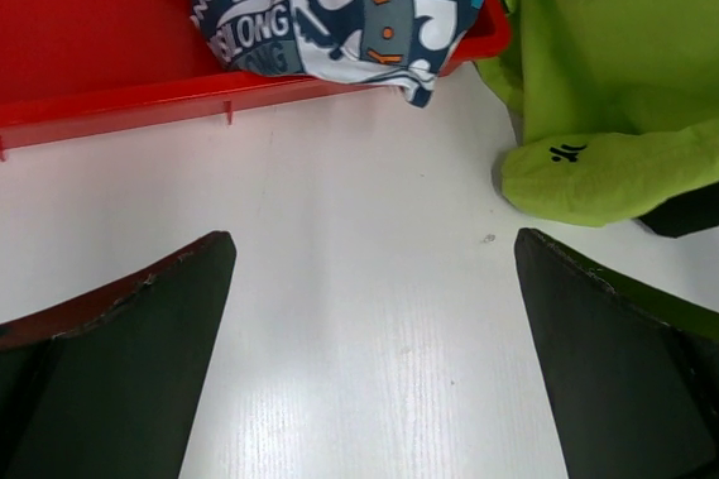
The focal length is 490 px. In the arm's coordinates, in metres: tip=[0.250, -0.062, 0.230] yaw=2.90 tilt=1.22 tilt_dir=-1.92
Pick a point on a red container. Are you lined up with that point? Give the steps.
Red container: pixel (86, 46)
Spot straight below the gripper: (274, 301)
Error right in the picture ≈ -0.147 m
Error up in the picture ≈ 0.179 m
Picture right, in the arm's axes = (cos(yaw), sin(yaw)) = (cos(2.90), sin(2.90)) = (-0.971, 0.239)
Picture up, in the arm's axes = (-sin(yaw), cos(yaw)) = (-0.239, -0.971)
Move = error right × picture right + error up × picture up = -0.147 × (-0.971, 0.239) + 0.179 × (-0.239, -0.971) = (0.100, -0.209) m
Goal = tip + move = (0.250, -0.062) + (0.100, -0.209) = (0.350, -0.271) m
Length of the move = √(0.100² + (-0.209)²) = 0.232 m
Lined up (within 0.02 m)? 0.232 ≥ 0.02, so no
